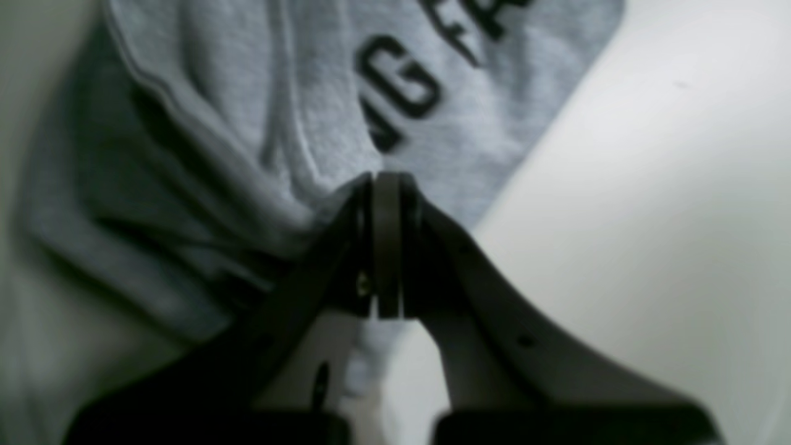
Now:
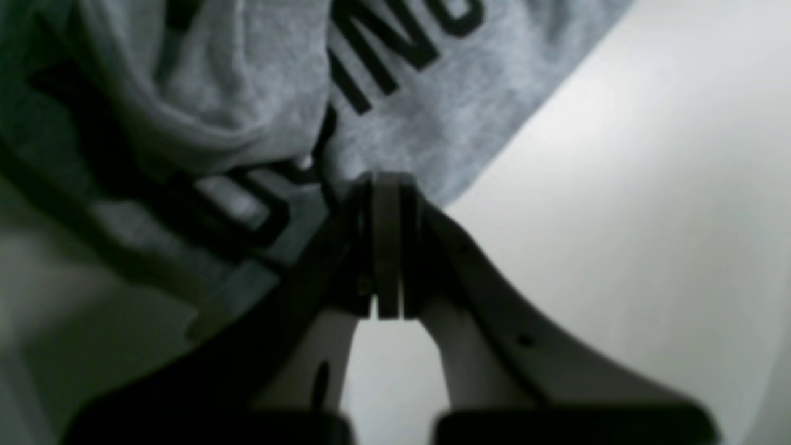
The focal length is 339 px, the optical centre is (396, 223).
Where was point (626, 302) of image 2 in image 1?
[690, 346]
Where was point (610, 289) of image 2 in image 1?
[666, 333]
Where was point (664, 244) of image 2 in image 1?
[731, 275]
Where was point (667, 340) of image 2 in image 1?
[759, 387]
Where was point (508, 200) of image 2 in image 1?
[523, 251]
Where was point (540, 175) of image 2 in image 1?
[555, 221]
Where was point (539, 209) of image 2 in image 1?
[560, 256]
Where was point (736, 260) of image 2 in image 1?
out of view
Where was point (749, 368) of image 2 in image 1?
out of view
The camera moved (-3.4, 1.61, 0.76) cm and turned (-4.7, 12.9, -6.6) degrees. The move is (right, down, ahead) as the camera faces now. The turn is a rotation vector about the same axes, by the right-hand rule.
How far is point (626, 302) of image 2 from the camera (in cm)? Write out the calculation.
Same point in image 1: (690, 346)
Lens distortion: small
Without the rotation = (690, 346) rotated by (4.7, -12.9, 6.6) degrees = (560, 324)
Parallax in x = 560 - 626 = -66 px
Pixels from centre = 560 - 396 = 164 px
Depth = (focal length * move right - pixels from centre * move ahead) / parallax = (339 * (-3.4) - 164 * 0.76) / (-66) = (-1152.6 - 124.64) / (-66) = -1277.24 / (-66) = 19.4 cm
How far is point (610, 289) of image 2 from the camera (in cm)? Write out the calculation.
Same point in image 1: (666, 333)
Lens distortion: small
Without the rotation = (666, 333) rotated by (4.7, -12.9, 6.6) degrees = (544, 313)
Parallax in x = 544 - 610 = -66 px
Pixels from centre = 544 - 396 = 148 px
Depth = (focal length * move right - pixels from centre * move ahead) / parallax = (339 * (-3.4) - 148 * 0.76) / (-66) = (-1152.6 - 112.48) / (-66) = -1265.08 / (-66) = 19.2 cm
